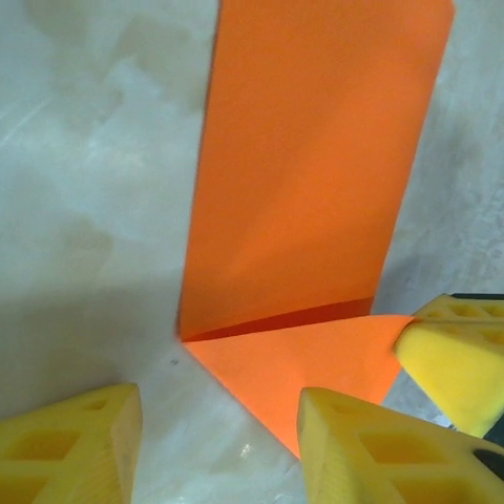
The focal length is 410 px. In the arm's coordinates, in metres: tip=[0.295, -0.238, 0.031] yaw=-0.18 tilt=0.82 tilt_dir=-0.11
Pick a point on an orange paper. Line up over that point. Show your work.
Orange paper: at (322, 83)
Spot straight below the gripper: (171, 372)
Offset right in the picture ~ 0.053 m
Offset up in the picture ~ 0.067 m
Picture right, in the arm's axes = (cos(yaw), sin(yaw)) = (cos(-0.18), sin(-0.18)) = (0.984, -0.179)
Picture up, in the arm's axes = (-sin(yaw), cos(yaw)) = (0.179, 0.984)
Move = offset right * picture right + offset up * picture up = 0.053 * (0.984, -0.179) + 0.067 * (0.179, 0.984) = (0.064, 0.056) m
Target = tip + move = (0.295, -0.238) + (0.064, 0.056) = (0.359, -0.182) m
Distance to move = sqrt(0.064**2 + 0.056**2) = 0.085 m
Lined up before the move (within 0.02 m)? 0.085 >= 0.02, so no
